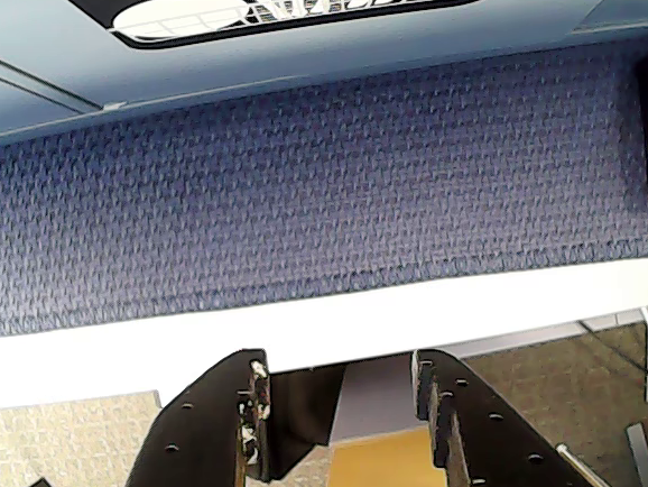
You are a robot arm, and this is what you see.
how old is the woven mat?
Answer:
Can't tell the mat's age from a photo.
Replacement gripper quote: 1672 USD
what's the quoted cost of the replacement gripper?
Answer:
1672 USD
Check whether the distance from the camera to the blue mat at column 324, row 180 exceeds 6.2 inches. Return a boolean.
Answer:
true
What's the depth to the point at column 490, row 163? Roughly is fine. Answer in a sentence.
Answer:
I'd estimate 13 inches.
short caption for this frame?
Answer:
Open gripper facing a woven mat
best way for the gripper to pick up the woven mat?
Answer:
Pinch it at the near edge and lift slowly, since it looks thin and flexible.
